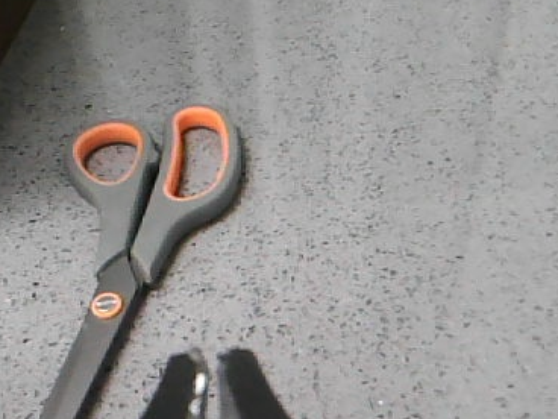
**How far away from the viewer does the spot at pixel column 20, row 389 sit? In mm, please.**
242 mm.

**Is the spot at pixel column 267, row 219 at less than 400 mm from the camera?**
Yes.

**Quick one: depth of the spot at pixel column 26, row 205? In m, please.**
0.309 m.

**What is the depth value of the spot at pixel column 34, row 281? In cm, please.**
27.7 cm.

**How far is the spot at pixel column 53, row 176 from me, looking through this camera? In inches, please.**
12.7 in.

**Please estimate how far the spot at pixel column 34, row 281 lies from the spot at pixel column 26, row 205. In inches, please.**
1.8 in.

